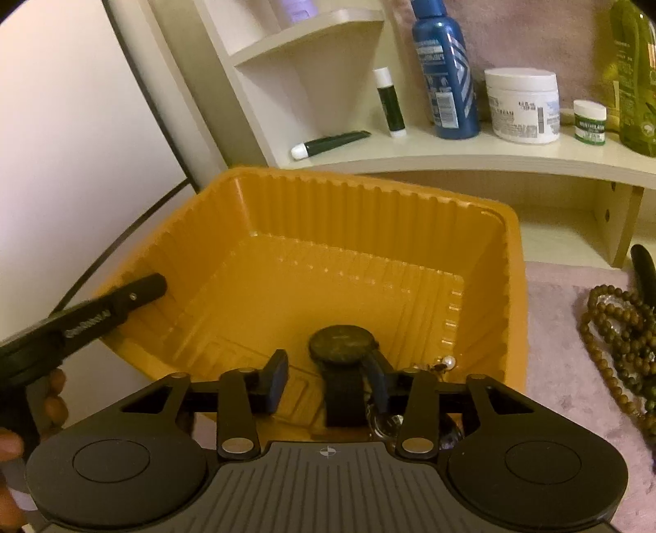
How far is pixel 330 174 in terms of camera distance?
250 mm

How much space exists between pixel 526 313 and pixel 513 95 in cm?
15.9

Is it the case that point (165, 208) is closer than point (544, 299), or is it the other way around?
point (544, 299)

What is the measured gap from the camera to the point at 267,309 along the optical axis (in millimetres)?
251

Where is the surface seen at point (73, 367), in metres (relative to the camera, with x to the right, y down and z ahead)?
(-0.344, 0.118, 0.302)

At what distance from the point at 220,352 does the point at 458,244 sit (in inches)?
8.22

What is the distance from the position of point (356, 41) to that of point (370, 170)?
0.148 metres

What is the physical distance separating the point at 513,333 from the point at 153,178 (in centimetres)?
46.0

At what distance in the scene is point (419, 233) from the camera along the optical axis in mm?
240

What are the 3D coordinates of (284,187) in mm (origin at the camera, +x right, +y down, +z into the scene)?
(-36, -83, 264)

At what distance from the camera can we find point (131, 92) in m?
0.313

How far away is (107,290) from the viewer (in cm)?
18.0

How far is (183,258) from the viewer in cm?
24.8

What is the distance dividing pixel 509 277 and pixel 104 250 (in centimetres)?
44.4

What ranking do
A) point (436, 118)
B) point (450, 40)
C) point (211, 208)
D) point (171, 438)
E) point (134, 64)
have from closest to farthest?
1. point (171, 438)
2. point (450, 40)
3. point (436, 118)
4. point (211, 208)
5. point (134, 64)

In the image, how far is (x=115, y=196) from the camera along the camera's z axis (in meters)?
0.335

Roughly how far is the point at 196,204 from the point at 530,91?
11.48 inches

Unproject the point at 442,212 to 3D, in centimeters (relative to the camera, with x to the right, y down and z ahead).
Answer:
(9.1, -5.3, 22.2)

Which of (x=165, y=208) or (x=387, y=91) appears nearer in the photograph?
(x=387, y=91)

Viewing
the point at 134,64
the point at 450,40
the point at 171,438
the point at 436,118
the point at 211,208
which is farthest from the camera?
the point at 134,64

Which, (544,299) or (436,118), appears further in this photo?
(436,118)

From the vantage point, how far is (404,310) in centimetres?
23.1

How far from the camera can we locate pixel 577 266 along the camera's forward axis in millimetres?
201
